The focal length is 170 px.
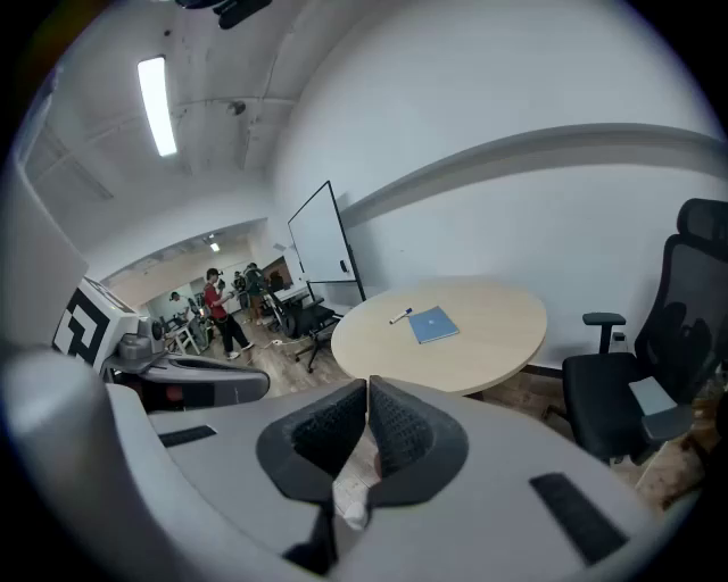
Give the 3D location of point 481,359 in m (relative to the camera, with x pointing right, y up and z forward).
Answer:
(0.331, -0.198, 0.423)

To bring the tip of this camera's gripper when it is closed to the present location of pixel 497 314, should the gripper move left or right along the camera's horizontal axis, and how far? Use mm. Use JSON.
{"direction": "right", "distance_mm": 529}

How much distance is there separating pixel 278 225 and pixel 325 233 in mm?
1973

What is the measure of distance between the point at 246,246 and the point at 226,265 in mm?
899

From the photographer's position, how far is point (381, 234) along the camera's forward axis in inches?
60.45

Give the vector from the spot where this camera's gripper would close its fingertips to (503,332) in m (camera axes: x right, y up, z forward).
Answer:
(0.468, -0.087, 0.378)

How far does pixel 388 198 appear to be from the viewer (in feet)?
4.372

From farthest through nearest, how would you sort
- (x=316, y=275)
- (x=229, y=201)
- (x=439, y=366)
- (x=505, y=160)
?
(x=229, y=201), (x=316, y=275), (x=505, y=160), (x=439, y=366)

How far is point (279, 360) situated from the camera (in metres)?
2.266

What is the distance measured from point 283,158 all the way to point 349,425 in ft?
10.183

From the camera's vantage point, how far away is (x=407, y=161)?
954mm

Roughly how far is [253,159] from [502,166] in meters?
3.657

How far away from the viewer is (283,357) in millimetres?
2323

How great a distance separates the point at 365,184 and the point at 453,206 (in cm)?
70.3

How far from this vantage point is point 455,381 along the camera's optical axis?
391 millimetres

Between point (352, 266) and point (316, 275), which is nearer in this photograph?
point (352, 266)

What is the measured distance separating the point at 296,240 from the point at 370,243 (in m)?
1.153

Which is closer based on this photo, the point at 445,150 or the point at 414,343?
the point at 414,343

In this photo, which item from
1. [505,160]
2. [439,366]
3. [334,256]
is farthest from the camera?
[334,256]

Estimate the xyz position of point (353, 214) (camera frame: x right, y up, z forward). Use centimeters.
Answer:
(-14.2, 79.7, 168.4)

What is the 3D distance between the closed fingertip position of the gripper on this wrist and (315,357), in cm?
230.3

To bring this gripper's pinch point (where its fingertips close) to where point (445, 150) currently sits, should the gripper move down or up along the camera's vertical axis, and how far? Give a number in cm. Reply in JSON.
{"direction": "up", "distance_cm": 85.8}

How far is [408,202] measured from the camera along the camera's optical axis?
122.2 cm

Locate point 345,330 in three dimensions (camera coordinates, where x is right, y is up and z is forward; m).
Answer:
(-0.111, -0.200, 0.863)

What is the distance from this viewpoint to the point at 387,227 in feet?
4.793

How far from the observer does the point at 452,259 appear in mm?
1154

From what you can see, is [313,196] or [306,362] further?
[306,362]
